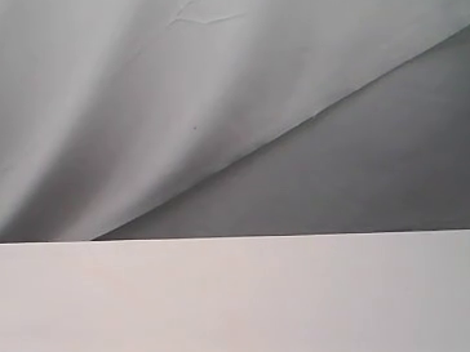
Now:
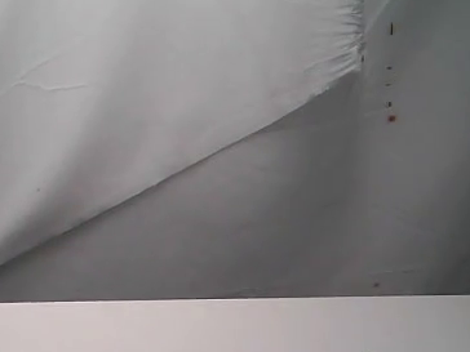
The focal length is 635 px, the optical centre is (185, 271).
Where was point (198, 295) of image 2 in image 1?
[360, 230]
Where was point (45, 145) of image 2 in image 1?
[203, 80]
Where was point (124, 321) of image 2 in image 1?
[289, 256]
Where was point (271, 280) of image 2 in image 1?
[443, 212]
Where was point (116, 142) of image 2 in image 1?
[275, 72]
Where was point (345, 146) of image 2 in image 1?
out of view
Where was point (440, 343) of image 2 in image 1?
out of view
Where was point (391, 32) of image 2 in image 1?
out of view
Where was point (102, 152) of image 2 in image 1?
[260, 84]
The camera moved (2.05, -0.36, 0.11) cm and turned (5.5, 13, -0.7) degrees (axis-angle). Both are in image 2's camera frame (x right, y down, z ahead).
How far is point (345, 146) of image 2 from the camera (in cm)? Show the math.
Same point in image 1: out of view, so can't triangulate
Depth by eye ≈ 88.2 cm
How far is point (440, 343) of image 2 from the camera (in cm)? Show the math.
Same point in image 1: out of view, so can't triangulate
Depth by eye ≈ 56.8 cm
